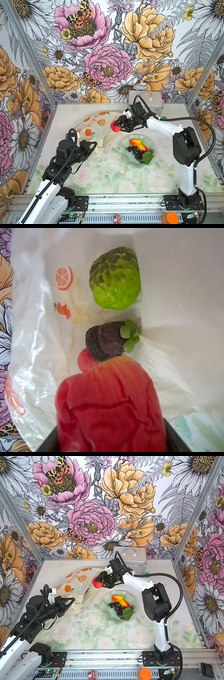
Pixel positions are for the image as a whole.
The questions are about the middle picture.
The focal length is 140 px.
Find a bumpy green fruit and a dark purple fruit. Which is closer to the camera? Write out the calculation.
Bumpy green fruit: pixel (115, 277), depth: about 16.4 cm
Dark purple fruit: pixel (107, 340), depth: about 21.9 cm
Depths: 16.4 < 21.9
Closer: bumpy green fruit
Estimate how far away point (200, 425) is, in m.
0.181
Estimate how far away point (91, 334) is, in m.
0.248
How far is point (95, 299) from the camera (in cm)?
19.2
